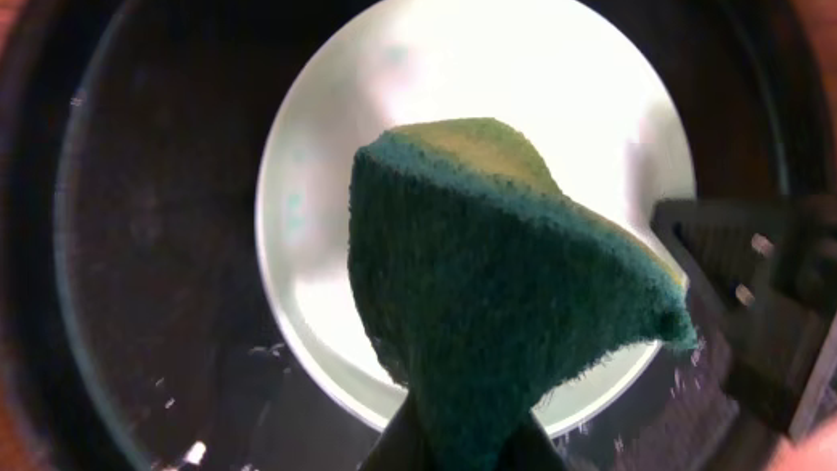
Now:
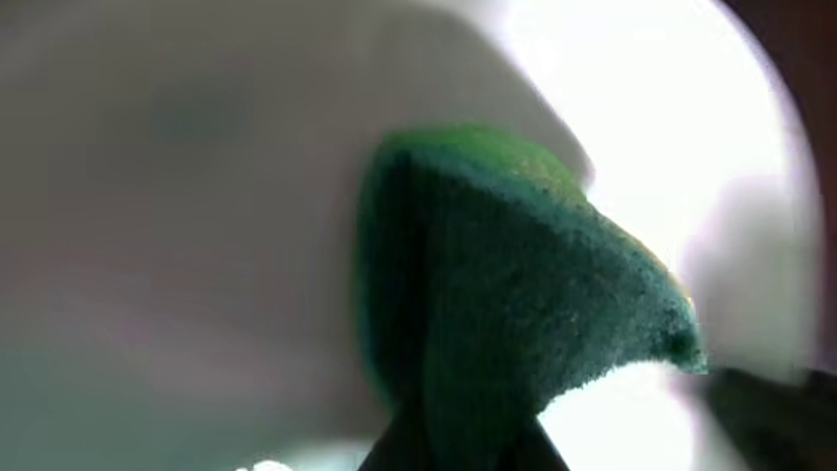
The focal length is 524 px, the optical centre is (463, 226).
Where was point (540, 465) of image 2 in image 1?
on the gripper
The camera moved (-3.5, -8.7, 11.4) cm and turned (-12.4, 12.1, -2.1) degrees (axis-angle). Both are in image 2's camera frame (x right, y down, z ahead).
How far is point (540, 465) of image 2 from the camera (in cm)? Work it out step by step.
Match in image 1: it moves with the camera, so can't triangulate
Estimated depth ~ 6.5 cm
